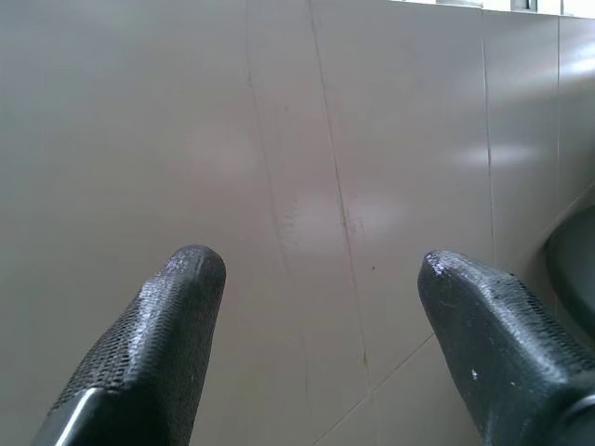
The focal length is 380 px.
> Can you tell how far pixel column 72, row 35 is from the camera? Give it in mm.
121
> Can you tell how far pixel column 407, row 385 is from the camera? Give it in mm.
287
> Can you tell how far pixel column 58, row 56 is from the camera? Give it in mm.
119
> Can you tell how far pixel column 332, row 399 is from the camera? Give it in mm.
230
